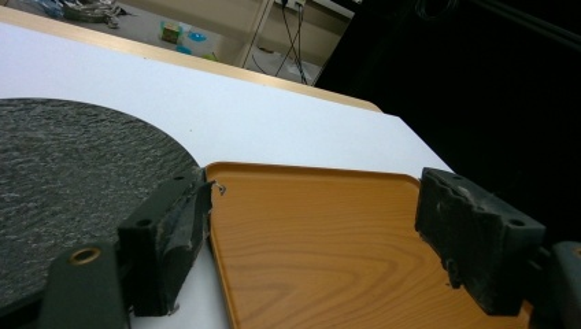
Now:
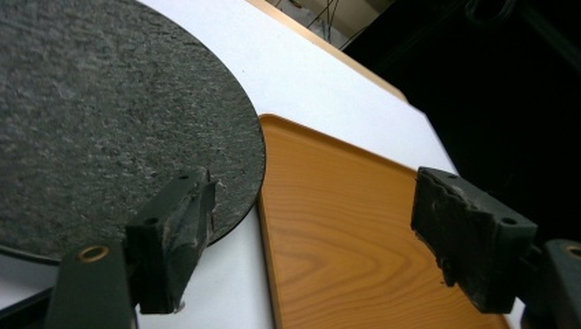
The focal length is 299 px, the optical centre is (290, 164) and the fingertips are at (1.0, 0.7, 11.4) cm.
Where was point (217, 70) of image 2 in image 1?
[156, 138]
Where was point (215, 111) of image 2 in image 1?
[159, 174]
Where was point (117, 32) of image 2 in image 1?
[57, 131]
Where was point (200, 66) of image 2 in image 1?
[140, 138]
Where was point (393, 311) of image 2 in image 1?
[380, 321]
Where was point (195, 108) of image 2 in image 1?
[139, 177]
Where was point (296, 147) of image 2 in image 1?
[251, 185]
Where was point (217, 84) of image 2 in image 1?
[158, 150]
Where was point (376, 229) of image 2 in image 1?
[351, 242]
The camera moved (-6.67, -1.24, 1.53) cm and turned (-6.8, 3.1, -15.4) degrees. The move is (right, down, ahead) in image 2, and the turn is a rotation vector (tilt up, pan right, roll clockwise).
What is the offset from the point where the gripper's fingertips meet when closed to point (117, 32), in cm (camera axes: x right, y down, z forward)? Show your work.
In image 1: (57, 131)
Lens distortion: small
With the camera's turn undone = (57, 131) rotated by (6.8, -3.1, 15.4) degrees = (45, 24)
Parallax in x = 45 - 117 = -72 px
Pixels from centre = 45 - 290 = -245 px
Depth = (focal length * move right - pixels from centre * move ahead) / parallax = (299 * (-6.67) - (-245) * 1.53) / (-72) = (-1994.33 - (-374.85)) / (-72) = -1619.48 / (-72) = 22.5 cm
Right of the camera: about -13.3 cm
Down from the camera: about -10.1 cm
Offset = (right, down, depth) - fingertips = (-13.3, -10.1, 22.5) - (1.0, 0.7, 11.4) = (-14.3, -10.8, 11.1) cm
Between the fingers? no
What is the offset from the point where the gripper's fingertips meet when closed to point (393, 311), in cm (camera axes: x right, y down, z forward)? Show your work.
In image 1: (380, 321)
Lens distortion: small
With the camera's turn undone = (380, 321) rotated by (6.8, -3.1, 15.4) degrees = (321, 292)
Parallax in x = 321 - 393 = -72 px
Pixels from centre = 321 - 290 = 31 px
Depth = (focal length * move right - pixels from centre * move ahead) / parallax = (299 * (-6.67) - 31 * 1.53) / (-72) = (-1994.33 - 47.43) / (-72) = -2041.76 / (-72) = 28.4 cm
Right of the camera: about 9.9 cm
Down from the camera: about 14.1 cm
Offset = (right, down, depth) - fingertips = (9.9, 14.1, 28.4) - (1.0, 0.7, 11.4) = (8.9, 13.4, 17.0) cm
Between the fingers? no
